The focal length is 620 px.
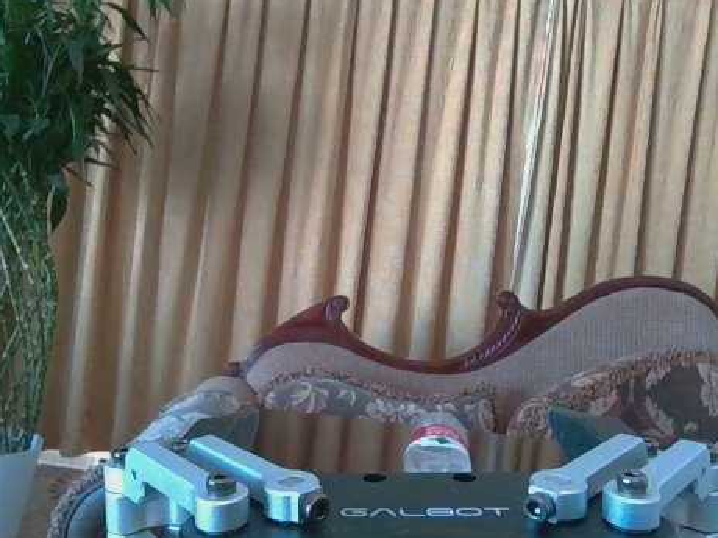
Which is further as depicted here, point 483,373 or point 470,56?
point 470,56

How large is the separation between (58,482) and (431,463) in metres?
2.308

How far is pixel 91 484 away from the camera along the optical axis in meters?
1.074

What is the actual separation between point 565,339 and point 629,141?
1090mm

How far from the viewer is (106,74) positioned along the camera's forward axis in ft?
6.239

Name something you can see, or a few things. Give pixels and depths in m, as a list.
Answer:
- bottle (437, 445): 0.596 m

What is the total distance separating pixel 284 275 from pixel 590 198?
1.338 metres

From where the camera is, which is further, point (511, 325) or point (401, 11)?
point (401, 11)

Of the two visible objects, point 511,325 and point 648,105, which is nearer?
point 511,325

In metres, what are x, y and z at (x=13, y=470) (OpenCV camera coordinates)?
(-1.036, 0.605, 1.849)

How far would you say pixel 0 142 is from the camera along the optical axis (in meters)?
1.791

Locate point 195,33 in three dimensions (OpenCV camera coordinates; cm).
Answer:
(-66.5, -96.4, 253.6)

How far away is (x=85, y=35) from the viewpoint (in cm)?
188.1

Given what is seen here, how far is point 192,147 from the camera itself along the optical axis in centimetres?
255.1

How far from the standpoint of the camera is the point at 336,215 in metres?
2.568

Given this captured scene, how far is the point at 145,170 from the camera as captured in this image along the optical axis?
8.358 feet

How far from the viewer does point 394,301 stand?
2.545 meters

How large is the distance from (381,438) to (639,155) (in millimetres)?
2276
